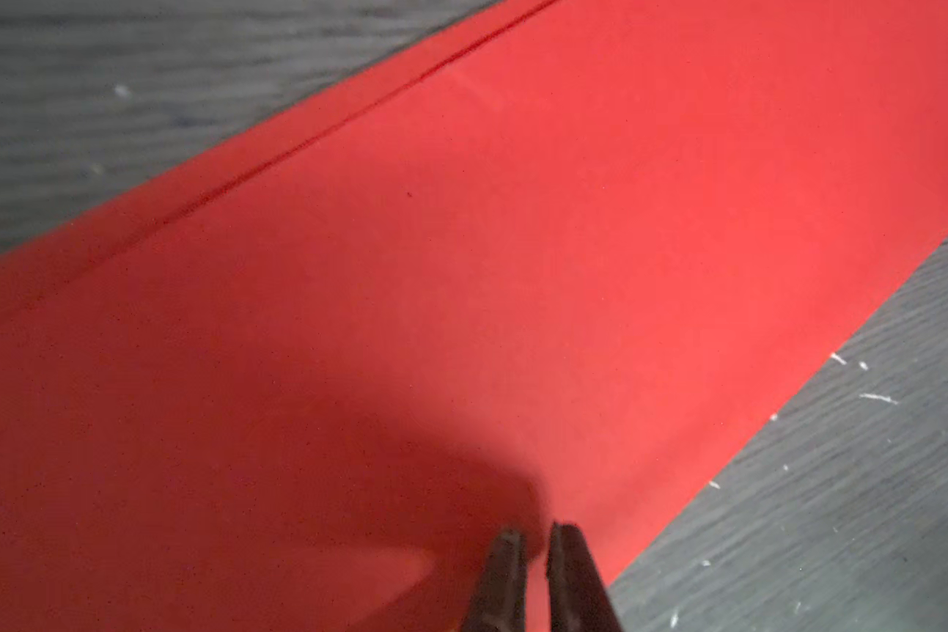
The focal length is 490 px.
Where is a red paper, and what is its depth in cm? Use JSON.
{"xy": [180, 454], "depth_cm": 6.7}
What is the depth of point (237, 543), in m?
0.073
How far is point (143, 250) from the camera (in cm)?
6.2
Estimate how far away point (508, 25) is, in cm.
7.9
